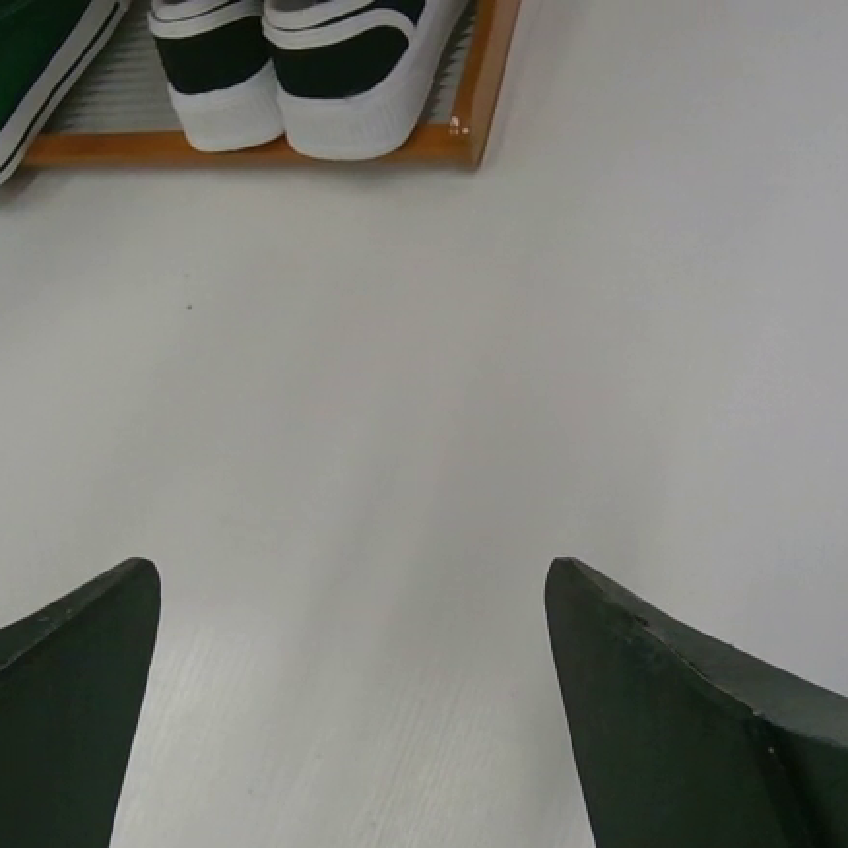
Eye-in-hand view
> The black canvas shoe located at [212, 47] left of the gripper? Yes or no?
Yes
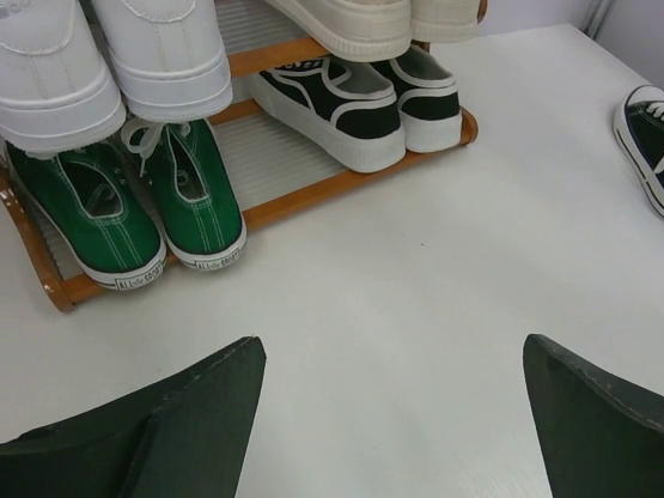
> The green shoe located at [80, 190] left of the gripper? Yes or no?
Yes
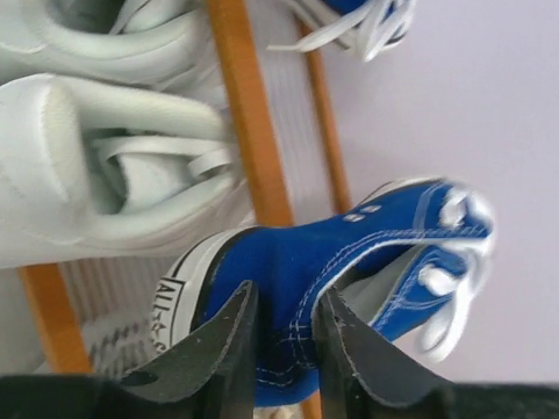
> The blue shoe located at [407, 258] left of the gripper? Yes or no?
No
